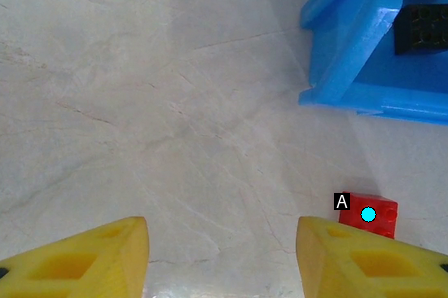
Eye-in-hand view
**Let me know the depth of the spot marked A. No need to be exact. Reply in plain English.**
The camera is 8 inches from the spot marked A.

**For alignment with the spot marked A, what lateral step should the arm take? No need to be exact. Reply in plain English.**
Looks like 4 inches right.

